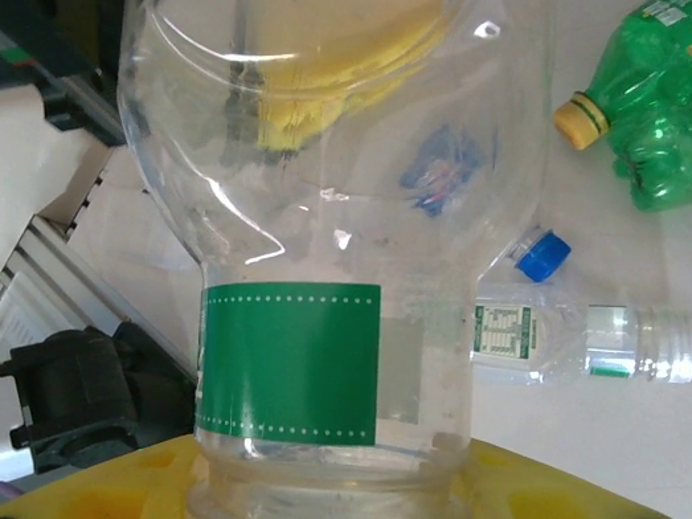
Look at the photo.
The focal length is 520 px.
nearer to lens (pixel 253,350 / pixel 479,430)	pixel 253,350
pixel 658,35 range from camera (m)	0.300
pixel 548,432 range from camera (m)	0.322
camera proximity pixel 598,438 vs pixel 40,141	pixel 598,438
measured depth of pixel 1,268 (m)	0.588
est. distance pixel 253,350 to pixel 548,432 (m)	0.302
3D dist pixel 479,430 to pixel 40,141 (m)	0.533
